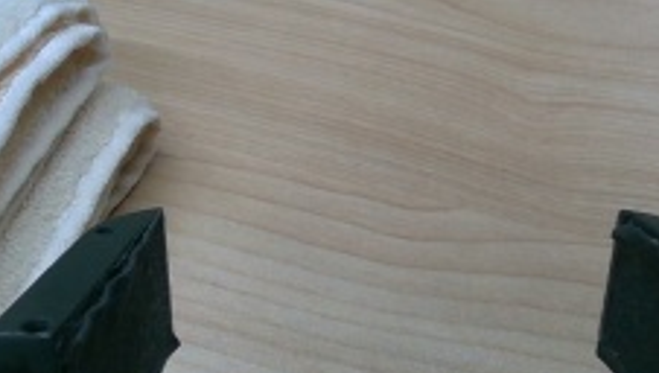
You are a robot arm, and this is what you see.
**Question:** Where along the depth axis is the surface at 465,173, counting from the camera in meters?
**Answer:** About 0.178 m from the camera.

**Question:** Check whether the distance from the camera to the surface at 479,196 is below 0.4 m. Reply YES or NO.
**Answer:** YES

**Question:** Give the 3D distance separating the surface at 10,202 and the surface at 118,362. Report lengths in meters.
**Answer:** Approximately 0.080 m.

